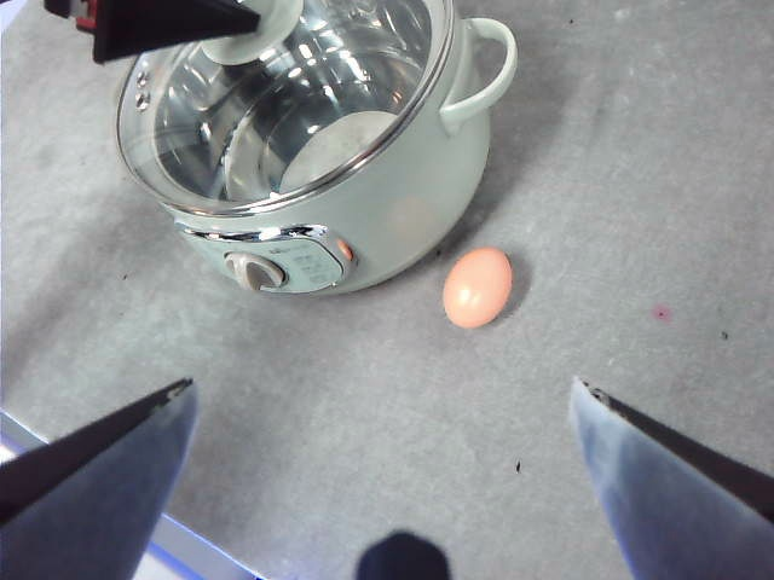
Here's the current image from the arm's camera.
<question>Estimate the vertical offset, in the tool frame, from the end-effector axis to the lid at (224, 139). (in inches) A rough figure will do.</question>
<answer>1 up</answer>
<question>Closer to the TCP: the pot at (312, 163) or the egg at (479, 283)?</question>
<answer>egg</answer>
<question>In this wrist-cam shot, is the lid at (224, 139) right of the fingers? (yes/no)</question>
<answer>no</answer>
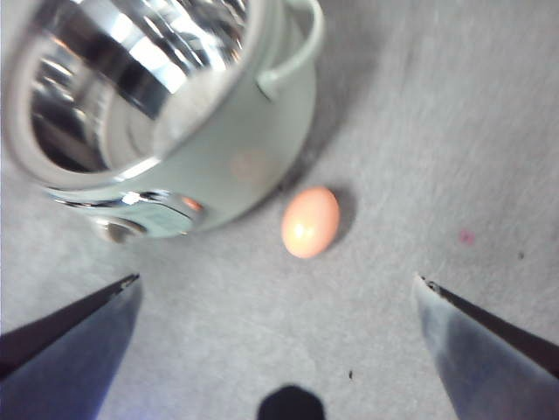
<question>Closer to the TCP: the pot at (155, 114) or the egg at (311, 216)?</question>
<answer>egg</answer>
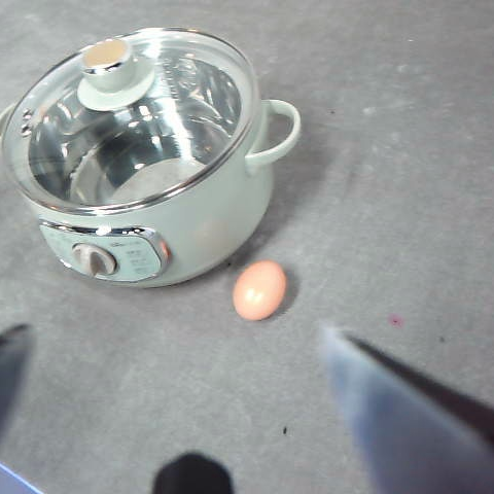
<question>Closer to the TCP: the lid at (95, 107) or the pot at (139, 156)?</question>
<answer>lid</answer>
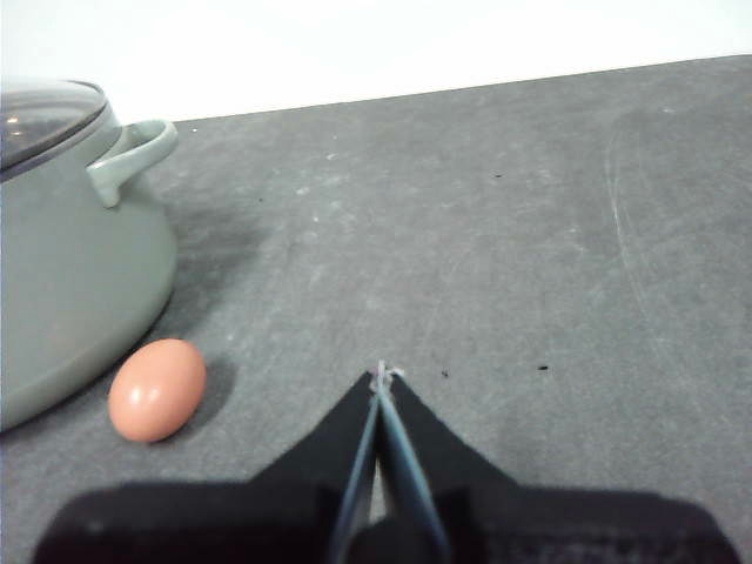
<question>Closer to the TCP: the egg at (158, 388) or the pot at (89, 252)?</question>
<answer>egg</answer>
